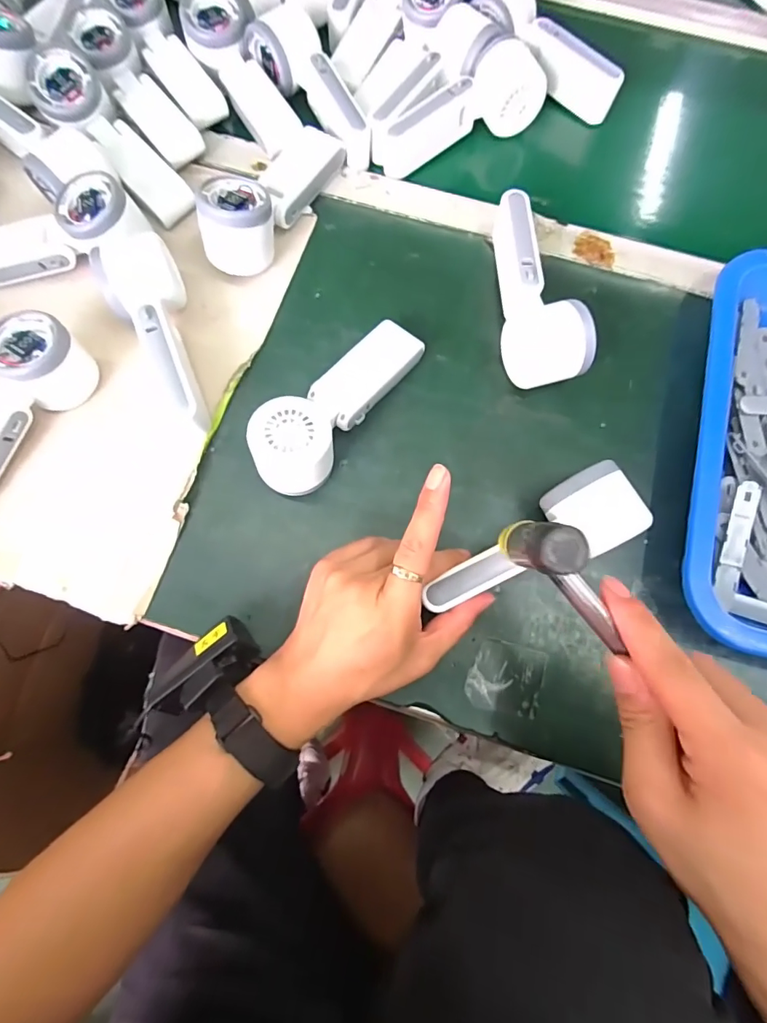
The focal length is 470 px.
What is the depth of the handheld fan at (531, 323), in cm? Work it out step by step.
Endpoints: (519, 189), (533, 389)
Actual size ≈ 16.1 cm
Size in pixels = sqrt((533 - 519)^2 + (389 - 189)^2) = 200 px
Distance from the camera = focal length * actual size / size in pixels = 470 * 16.1 / 200 = 37.8 cm
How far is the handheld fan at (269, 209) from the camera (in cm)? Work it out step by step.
Endpoints: (202, 161), (345, 161)
Actual size ≈ 12.2 cm
Size in pixels = 345 - 202 = 143 px
Distance from the camera = focal length * actual size / size in pixels = 470 * 12.2 / 143 = 40.1 cm
